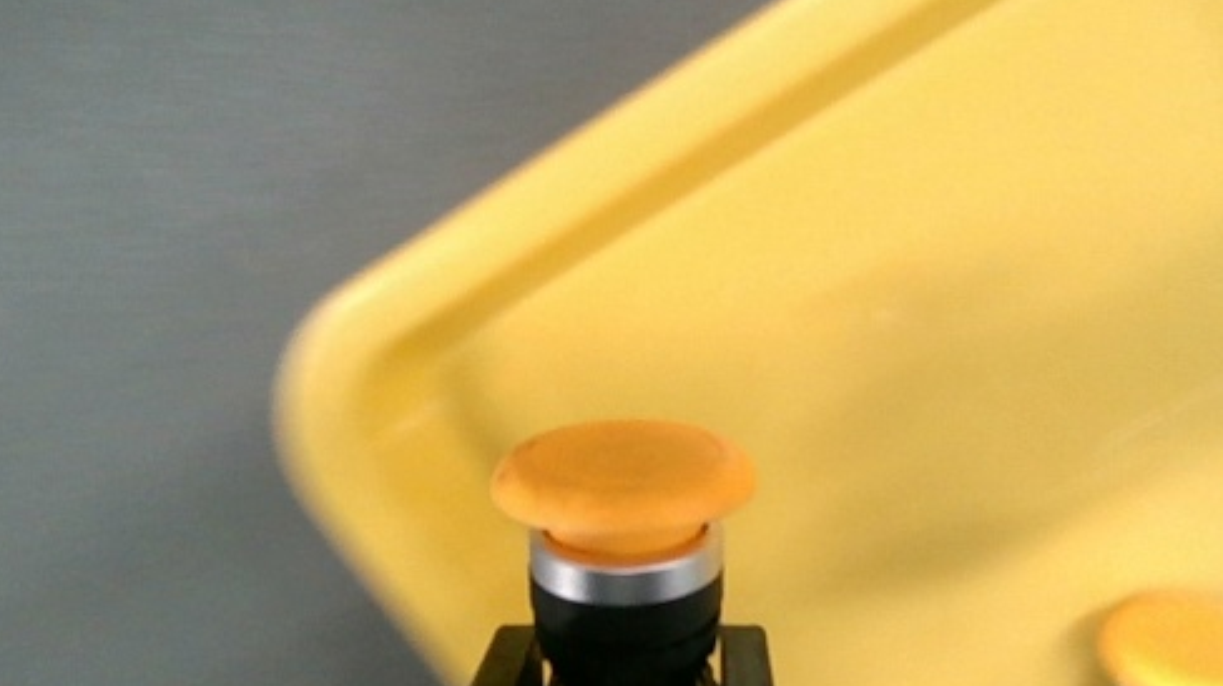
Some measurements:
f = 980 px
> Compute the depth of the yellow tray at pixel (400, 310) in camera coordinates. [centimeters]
The depth is 20.2 cm.
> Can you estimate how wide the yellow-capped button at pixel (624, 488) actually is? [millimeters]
38 mm wide.
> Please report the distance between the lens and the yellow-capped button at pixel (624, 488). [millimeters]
Maybe 136 mm.
